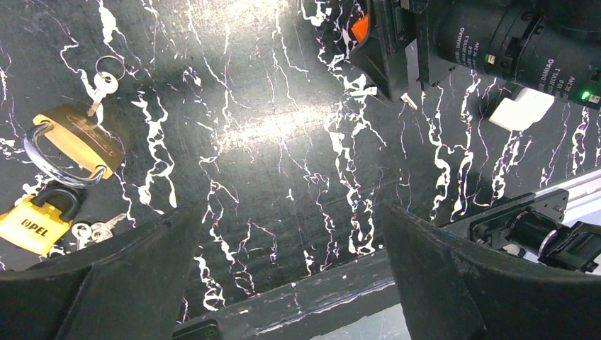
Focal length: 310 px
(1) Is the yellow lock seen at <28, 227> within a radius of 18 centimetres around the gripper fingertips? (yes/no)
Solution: No.
